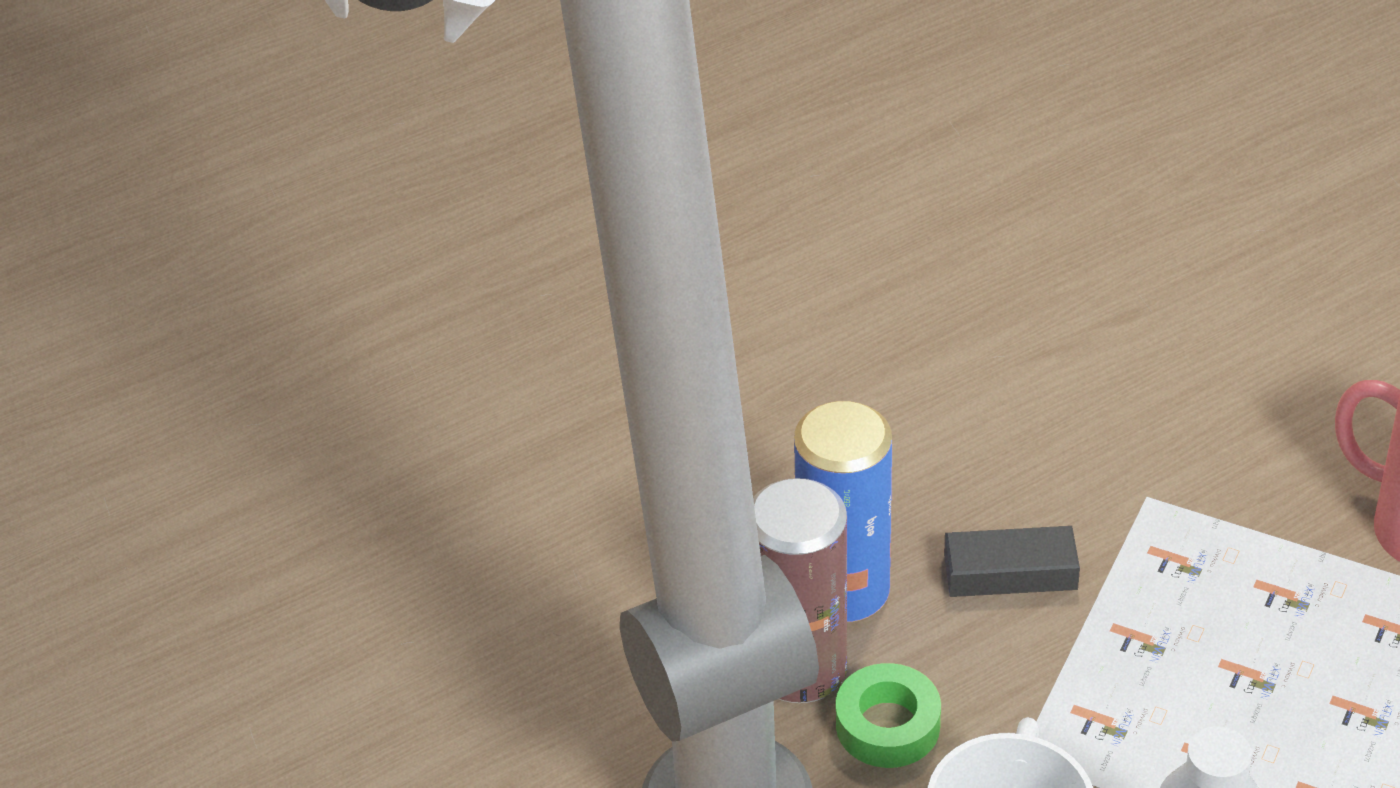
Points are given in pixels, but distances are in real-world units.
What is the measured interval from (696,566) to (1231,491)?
461 mm

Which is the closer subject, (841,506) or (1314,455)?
(841,506)

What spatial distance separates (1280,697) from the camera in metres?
1.493

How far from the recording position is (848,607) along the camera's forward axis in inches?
60.18

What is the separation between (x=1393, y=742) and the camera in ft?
4.820

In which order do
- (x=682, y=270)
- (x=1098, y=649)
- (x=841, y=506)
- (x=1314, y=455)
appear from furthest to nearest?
(x=1314, y=455) > (x=1098, y=649) > (x=841, y=506) > (x=682, y=270)

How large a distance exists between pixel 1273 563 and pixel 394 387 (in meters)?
0.547

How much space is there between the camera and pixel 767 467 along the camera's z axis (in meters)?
1.631

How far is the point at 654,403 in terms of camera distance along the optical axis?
1.211m

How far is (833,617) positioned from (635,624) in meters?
0.179

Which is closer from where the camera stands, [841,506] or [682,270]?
[682,270]

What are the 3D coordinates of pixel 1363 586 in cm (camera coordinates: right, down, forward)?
(37.9, 11.0, 154.7)

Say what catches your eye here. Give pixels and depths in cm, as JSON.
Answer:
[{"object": "block", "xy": [1011, 561], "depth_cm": 154.2}, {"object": "can", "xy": [862, 482], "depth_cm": 145.7}]

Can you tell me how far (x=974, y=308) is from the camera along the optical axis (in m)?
1.720

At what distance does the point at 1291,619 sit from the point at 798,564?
0.308 m

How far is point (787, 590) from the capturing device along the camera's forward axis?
1314mm

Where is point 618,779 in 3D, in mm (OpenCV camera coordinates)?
(-44, 210, 1473)

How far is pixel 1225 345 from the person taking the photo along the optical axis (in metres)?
1.688
